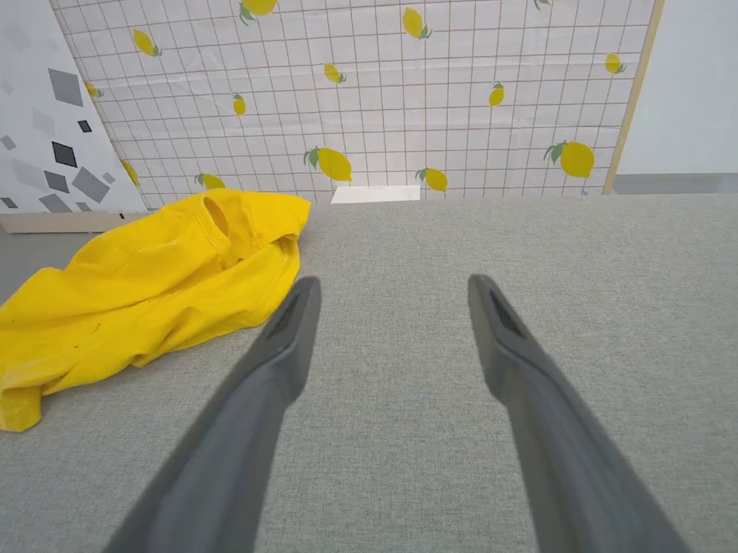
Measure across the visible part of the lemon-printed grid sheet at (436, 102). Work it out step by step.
Actual size ≈ 121.9 cm
Endpoints: (94, 102), (627, 102)
Apparent size = 627 − 94 = 533 px
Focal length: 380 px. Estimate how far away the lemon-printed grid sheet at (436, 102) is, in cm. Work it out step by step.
Distance = focal length × actual size / apparent size = 380 × 121.9 / 533 = 86.9 cm
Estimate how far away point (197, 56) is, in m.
0.809
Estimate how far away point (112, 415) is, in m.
0.244
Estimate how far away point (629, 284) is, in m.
0.294
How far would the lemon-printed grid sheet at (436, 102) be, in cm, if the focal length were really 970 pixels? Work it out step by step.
Distance = focal length × actual size / apparent size = 970 × 121.9 / 533 = 221.8 cm
